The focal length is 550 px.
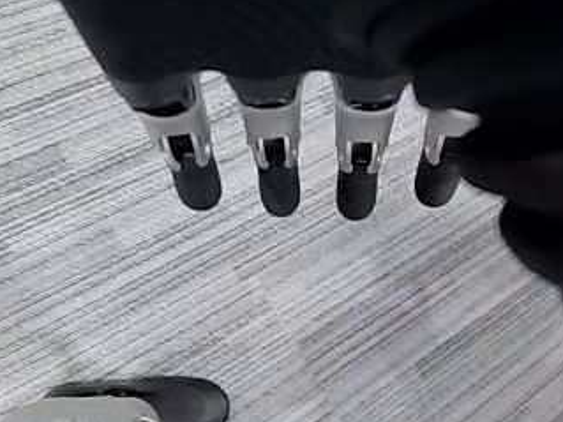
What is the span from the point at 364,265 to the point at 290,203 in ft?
1.598

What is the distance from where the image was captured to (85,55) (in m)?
0.673

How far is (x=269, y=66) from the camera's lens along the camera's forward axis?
0.095 metres

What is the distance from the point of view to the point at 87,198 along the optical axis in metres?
0.630

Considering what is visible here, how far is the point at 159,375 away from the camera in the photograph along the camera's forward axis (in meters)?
0.589

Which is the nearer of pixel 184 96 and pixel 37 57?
pixel 184 96

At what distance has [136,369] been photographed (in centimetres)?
58.6

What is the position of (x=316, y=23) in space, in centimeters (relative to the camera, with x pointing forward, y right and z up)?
(8.0, 0.5, 2.6)

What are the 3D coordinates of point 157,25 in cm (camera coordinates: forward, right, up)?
(8.5, -1.7, 2.6)

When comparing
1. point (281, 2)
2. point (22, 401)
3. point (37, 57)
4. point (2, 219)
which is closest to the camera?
point (281, 2)

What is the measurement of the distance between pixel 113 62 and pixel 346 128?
0.187 feet

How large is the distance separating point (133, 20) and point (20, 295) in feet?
1.862

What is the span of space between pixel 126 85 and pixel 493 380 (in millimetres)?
690

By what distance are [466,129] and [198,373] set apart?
0.562m

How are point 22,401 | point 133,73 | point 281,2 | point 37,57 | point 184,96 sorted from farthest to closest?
point 37,57, point 22,401, point 184,96, point 133,73, point 281,2

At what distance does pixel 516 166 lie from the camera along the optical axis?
0.060 metres

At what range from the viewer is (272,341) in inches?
24.58

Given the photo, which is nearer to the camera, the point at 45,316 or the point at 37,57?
the point at 45,316

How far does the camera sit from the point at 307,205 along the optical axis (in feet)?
2.234

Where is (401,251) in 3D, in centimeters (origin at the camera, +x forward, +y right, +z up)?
(69.4, 15.5, -5.3)

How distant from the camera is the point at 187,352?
0.602 m

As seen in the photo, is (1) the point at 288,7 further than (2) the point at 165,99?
No

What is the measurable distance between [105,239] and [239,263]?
145 millimetres
